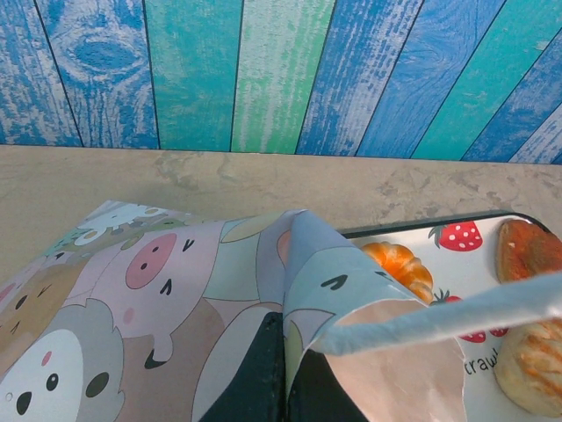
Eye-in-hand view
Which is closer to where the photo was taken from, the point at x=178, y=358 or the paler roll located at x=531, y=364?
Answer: point at x=178, y=358
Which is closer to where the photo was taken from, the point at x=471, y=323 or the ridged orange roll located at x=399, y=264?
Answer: point at x=471, y=323
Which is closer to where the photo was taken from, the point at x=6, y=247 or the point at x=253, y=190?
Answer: point at x=6, y=247
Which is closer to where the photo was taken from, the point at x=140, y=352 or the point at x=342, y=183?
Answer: point at x=140, y=352
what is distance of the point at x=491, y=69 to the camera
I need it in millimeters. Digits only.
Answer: 439
